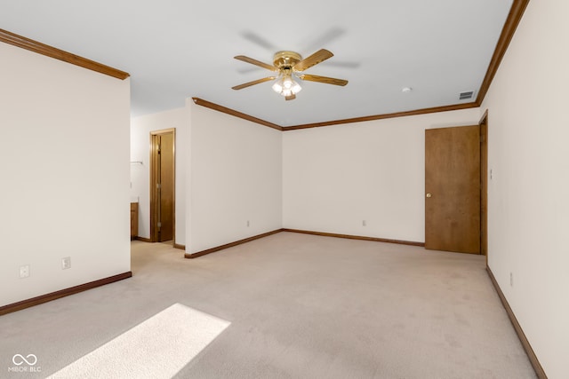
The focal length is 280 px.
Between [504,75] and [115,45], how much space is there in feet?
12.4

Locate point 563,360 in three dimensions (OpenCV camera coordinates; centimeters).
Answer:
(138, 85, 141)

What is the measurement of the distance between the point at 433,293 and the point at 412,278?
18.7 inches

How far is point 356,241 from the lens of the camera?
5.53 metres

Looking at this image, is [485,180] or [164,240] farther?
[164,240]

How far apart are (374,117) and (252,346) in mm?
4719

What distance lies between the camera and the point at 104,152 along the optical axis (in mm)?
3246

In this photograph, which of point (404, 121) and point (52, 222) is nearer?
point (52, 222)

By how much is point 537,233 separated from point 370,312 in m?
1.39

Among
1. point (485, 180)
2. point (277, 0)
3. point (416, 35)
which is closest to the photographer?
point (277, 0)

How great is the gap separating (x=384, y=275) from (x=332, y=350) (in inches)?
71.6

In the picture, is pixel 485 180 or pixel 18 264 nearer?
pixel 18 264

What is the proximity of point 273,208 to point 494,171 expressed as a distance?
4.18m

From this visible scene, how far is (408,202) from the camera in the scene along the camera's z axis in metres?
5.27

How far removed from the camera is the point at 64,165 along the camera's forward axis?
2908 millimetres

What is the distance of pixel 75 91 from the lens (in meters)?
2.98

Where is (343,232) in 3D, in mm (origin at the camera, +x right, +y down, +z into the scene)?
(1234, 910, 5945)

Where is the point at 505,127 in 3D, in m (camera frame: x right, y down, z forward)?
(2.13, -0.60, 2.74)

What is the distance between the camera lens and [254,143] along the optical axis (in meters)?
5.79

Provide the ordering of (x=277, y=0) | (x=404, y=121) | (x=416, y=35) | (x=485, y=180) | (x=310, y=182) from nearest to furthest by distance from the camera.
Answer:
1. (x=277, y=0)
2. (x=416, y=35)
3. (x=485, y=180)
4. (x=404, y=121)
5. (x=310, y=182)

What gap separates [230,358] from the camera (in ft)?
6.21

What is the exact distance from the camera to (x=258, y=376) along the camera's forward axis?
5.61 feet

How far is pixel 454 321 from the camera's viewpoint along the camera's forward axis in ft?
7.81
